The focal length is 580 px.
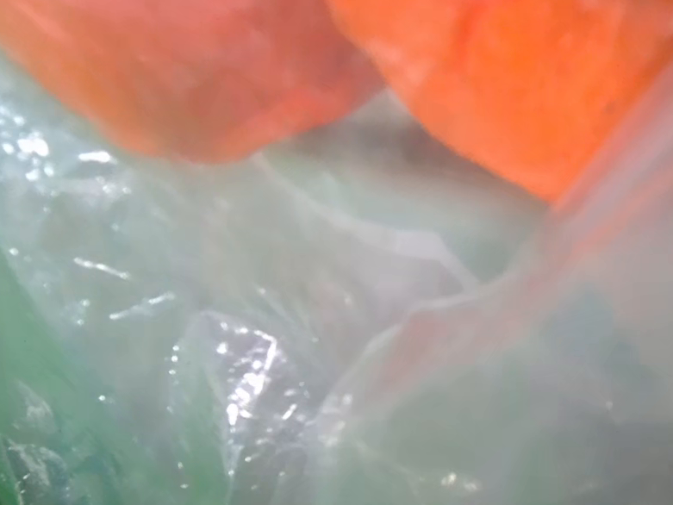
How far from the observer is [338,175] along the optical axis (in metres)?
0.094

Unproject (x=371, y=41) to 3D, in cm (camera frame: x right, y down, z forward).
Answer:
(0.4, -1.9, 6.2)

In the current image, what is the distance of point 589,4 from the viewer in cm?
5.1

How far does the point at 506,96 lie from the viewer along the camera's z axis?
0.190ft

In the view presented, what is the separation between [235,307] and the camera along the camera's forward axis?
0.394 ft

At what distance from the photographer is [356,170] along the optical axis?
91mm

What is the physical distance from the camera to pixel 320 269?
103 mm

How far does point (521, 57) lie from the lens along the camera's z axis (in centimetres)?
5.6

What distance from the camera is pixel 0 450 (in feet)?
0.690

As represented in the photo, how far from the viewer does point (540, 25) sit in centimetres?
5.4
